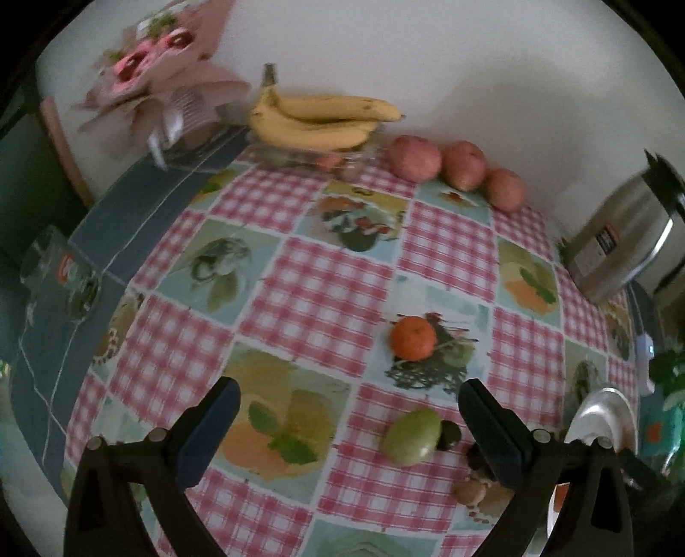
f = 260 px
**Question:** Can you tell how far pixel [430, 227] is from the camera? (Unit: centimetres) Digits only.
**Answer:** 31.0

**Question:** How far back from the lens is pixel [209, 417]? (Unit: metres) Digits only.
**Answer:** 0.077

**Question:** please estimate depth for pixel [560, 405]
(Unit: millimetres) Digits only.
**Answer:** 216

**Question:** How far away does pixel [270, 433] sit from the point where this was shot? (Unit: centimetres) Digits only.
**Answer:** 19.4

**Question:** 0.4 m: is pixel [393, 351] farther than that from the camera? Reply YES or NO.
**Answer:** NO

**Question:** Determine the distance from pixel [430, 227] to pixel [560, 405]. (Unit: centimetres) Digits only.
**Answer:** 27.7

